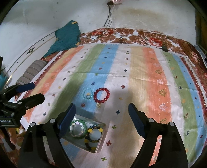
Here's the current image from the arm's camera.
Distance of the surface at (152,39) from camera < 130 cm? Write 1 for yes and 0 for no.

1

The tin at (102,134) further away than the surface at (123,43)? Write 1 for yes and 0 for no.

0

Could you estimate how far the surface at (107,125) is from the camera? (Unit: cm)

24.4 cm

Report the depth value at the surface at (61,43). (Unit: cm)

75.0 cm

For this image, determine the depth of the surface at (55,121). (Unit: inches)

2.7 in

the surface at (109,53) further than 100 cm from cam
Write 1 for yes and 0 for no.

0

